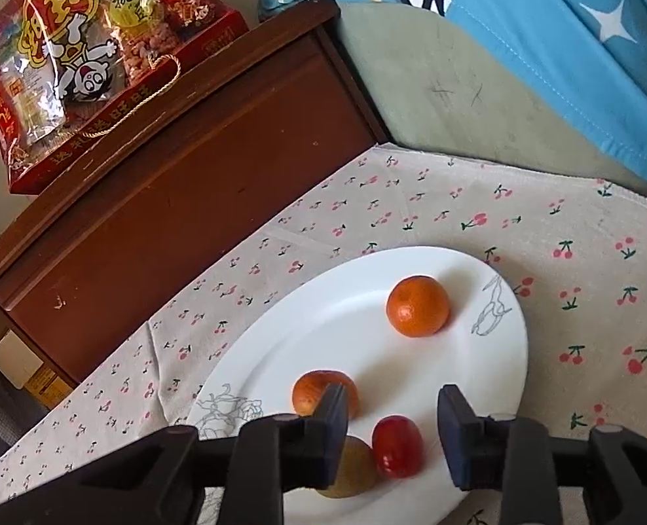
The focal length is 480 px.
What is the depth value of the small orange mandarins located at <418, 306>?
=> 0.232 meters
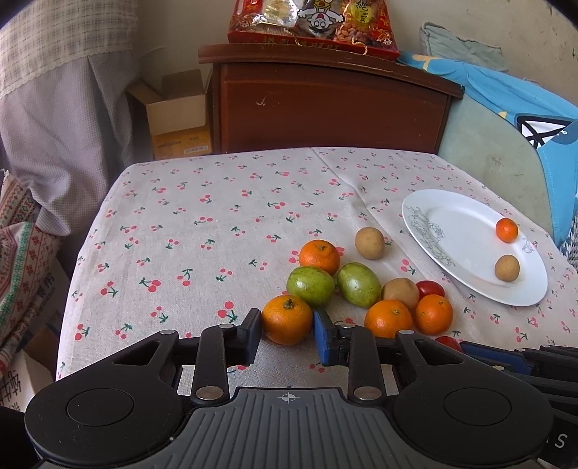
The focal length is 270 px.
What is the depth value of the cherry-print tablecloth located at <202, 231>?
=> 0.238 meters
